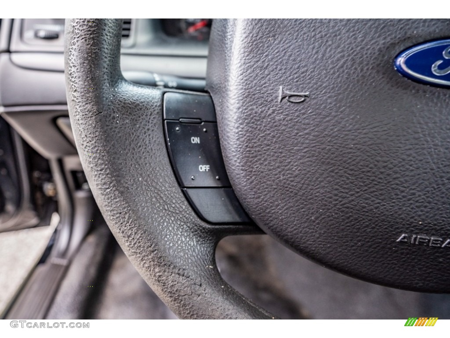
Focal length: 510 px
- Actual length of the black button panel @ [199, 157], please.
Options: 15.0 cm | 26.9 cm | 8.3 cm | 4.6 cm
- 8.3 cm
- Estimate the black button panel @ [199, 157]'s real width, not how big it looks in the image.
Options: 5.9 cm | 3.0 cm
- 3.0 cm
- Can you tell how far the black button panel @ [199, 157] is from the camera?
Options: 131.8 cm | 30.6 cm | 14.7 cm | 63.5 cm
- 30.6 cm
